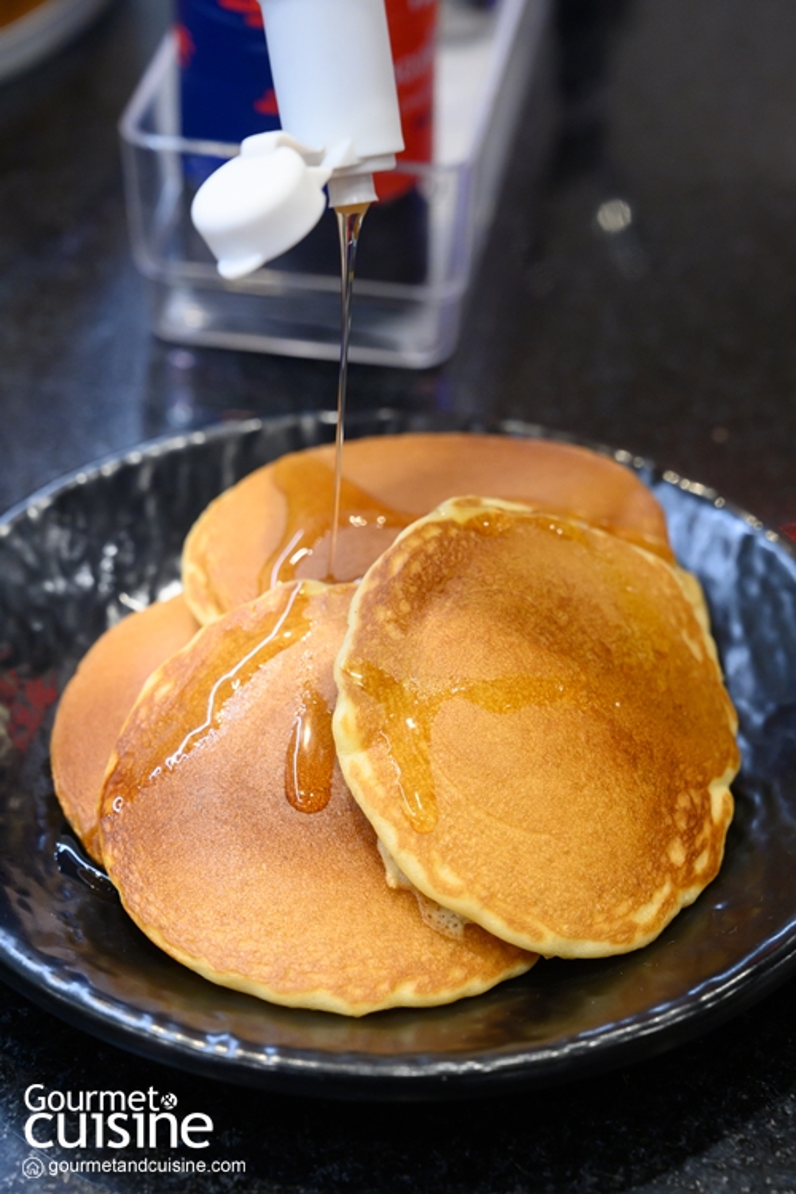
Measured end to end, the syrup stream is approximately 0.086 m.
The real-world length of the round pancake located at (x=389, y=502) comes to approximately 0.117 m.
From the image, the width of the stack of pancake located at (x=406, y=726) is estimated at 0.150 m.
